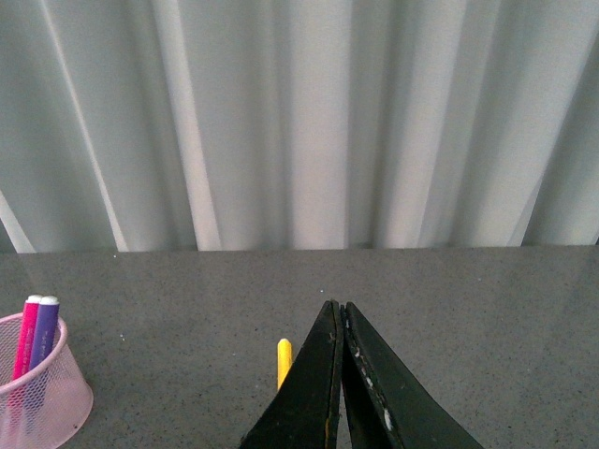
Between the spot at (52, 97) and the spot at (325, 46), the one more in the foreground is the spot at (325, 46).
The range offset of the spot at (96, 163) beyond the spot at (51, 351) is 7.5 in.
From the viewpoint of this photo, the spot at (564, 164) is 23.0 in away.
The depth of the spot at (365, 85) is 20.6 in.
